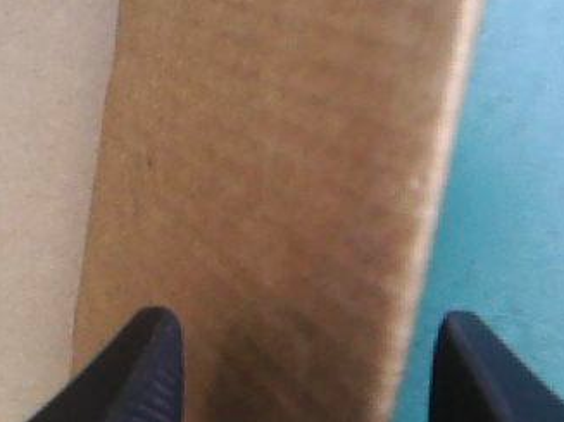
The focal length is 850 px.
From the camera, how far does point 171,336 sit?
0.112 meters

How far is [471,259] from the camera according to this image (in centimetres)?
19.8

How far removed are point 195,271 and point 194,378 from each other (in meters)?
0.017

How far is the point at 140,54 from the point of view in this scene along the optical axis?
0.175m

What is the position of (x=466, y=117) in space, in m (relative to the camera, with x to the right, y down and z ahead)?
(0.042, -0.021, 0.191)

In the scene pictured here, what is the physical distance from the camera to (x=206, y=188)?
138 millimetres

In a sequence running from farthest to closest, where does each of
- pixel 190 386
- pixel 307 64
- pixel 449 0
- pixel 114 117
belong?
pixel 114 117 > pixel 190 386 > pixel 307 64 > pixel 449 0

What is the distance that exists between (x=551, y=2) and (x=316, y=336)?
0.114m

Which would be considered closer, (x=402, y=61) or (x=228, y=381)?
(x=402, y=61)

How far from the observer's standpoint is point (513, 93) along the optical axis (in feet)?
0.619

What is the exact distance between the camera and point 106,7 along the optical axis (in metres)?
0.194

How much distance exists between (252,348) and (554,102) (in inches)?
4.09

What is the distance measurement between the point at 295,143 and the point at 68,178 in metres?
0.107

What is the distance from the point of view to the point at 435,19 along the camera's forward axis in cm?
8.6

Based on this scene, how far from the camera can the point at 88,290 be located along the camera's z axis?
0.200 metres

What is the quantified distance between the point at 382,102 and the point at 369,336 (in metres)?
0.026

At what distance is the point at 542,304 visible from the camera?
0.653 feet

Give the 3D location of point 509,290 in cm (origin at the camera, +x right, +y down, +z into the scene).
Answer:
(5.3, 1.8, 19.9)

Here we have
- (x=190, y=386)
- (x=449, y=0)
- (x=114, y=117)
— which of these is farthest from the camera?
(x=114, y=117)

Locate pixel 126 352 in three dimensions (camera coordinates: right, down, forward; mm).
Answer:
(-19, 17, 104)

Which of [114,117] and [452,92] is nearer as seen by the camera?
[452,92]

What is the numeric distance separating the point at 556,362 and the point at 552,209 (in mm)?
37
